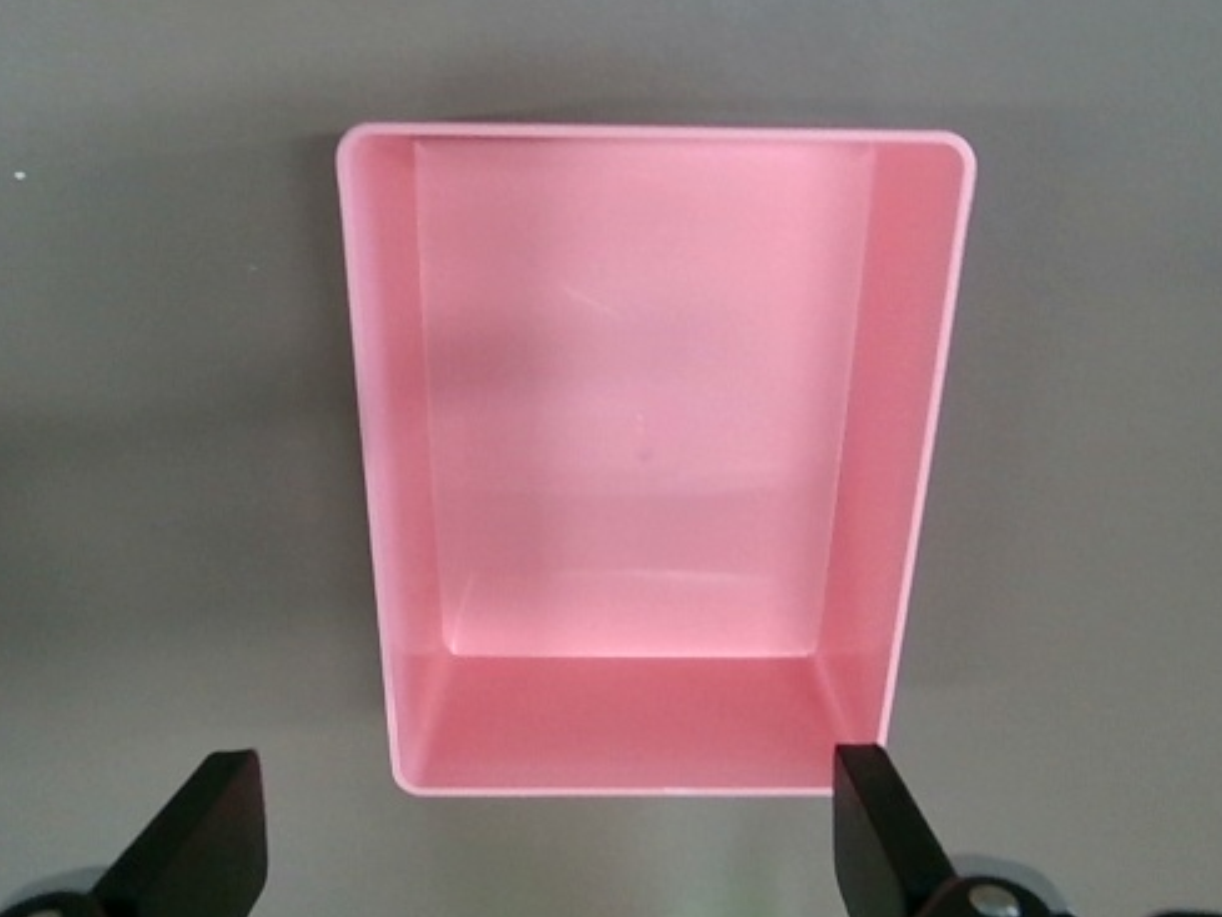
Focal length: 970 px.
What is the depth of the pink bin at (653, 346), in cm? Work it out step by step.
Actual size: about 32.5 cm
Edges: (655, 128), (655, 793)
Size in pixels = 793 - 128 = 665 px
Distance from the camera = focal length * actual size / size in pixels = 970 * 32.5 / 665 = 47.4 cm
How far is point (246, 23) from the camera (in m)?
0.43
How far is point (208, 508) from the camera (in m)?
0.52
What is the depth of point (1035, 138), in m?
0.46
